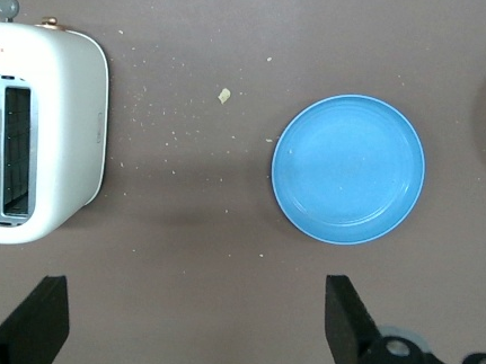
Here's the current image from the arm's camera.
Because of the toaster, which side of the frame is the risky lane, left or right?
left

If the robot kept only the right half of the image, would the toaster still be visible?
no

